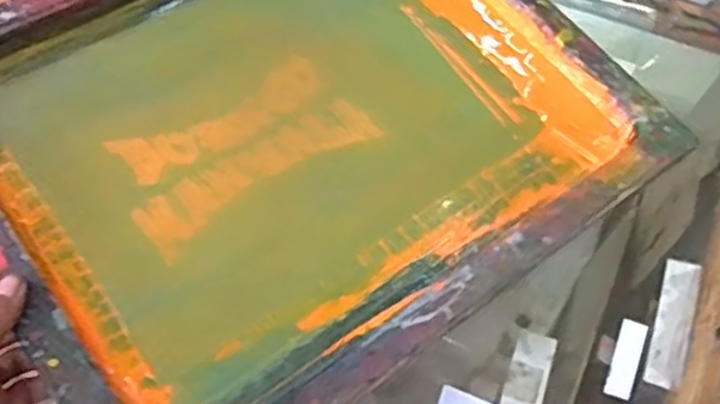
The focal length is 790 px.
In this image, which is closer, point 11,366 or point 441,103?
point 11,366

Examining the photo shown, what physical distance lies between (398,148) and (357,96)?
5.6 cm

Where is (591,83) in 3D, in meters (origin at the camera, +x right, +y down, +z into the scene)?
(0.193, -0.100, 0.663)

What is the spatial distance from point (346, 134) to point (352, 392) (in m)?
0.210

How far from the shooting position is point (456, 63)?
26.64 inches

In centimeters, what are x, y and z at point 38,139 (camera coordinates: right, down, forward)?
(-24.0, -4.8, 58.4)

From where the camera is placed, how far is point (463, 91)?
2.182ft

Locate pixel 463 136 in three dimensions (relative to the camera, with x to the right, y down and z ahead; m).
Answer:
(0.084, -0.054, 0.646)

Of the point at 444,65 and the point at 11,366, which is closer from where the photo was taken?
the point at 11,366

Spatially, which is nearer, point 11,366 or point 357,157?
point 11,366

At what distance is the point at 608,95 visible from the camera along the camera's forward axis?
655mm

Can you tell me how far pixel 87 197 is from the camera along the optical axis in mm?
569

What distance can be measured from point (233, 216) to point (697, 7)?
461 millimetres

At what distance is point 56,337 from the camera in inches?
19.31

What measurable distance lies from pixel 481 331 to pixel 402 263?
0.152 metres

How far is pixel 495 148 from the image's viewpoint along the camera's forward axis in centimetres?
64.5

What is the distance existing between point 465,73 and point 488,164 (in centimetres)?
8.8

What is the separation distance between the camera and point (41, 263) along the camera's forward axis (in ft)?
1.762

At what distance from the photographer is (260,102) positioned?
62.7 centimetres

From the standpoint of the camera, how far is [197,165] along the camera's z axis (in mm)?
596

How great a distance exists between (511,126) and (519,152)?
0.025 meters
